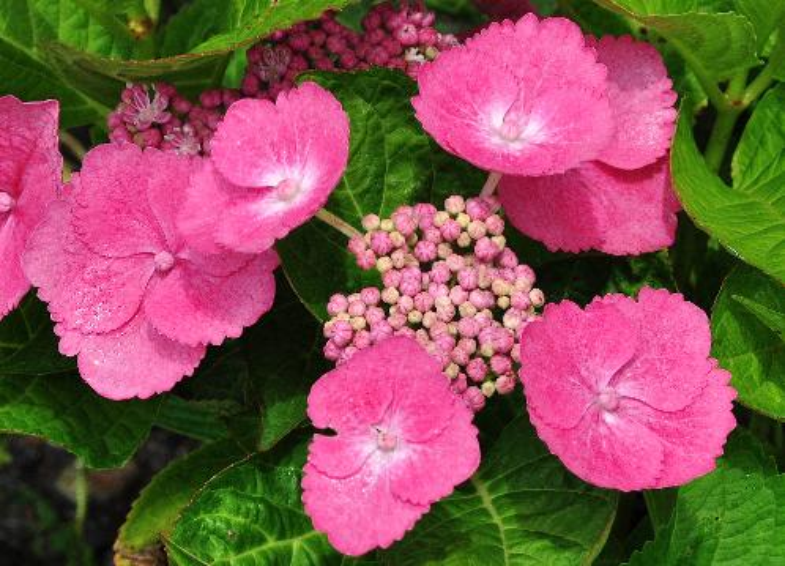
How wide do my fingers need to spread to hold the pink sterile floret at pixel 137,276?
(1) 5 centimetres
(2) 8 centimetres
(1) 5 centimetres
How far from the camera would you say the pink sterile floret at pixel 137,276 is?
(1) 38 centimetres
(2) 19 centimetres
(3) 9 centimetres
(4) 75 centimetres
(1) 38 centimetres
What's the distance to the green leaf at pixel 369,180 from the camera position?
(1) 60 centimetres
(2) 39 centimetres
(2) 39 centimetres
